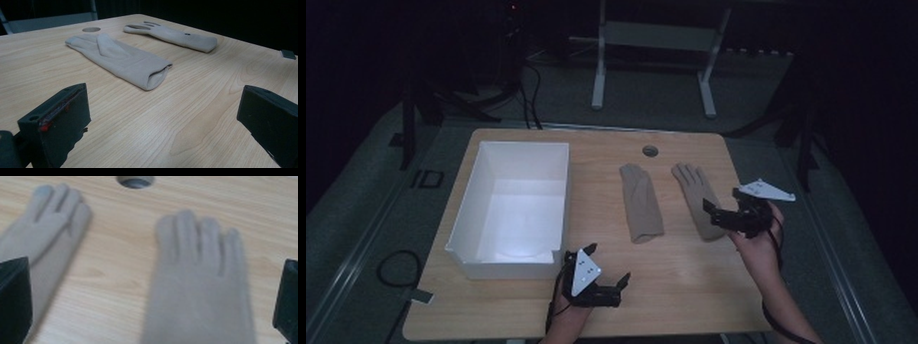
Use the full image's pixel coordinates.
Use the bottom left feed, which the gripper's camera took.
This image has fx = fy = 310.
Prompt: I'd like the distance from the camera to pixel [273, 337]. Measure in mm. Reply in plain English.
Response: Its depth is about 258 mm.

Prompt: Is pixel [71, 213] or pixel [183, 330] the nearer one? Reply in plain English.
Response: It looks like pixel [183, 330] is nearer.

Prompt: What's the camera's distance to pixel [295, 310]? Measure in mm. Reply in plain English.
Response: Somewhere near 87 mm.

Prompt: checking depth order, pixel [210, 298] or pixel [297, 334] nearer the camera? Reply in plain English.
Response: Pixel [297, 334] is nearer.

Prompt: What's the distance to pixel [75, 268] from the camera position? Measure in mm. Reply in plain English.
Response: It's about 293 mm away.

Prompt: Work out how far pixel [75, 268] is from pixel [273, 337]. Measure in mm. Reply in plain English.
Response: Roughly 183 mm in a straight line.

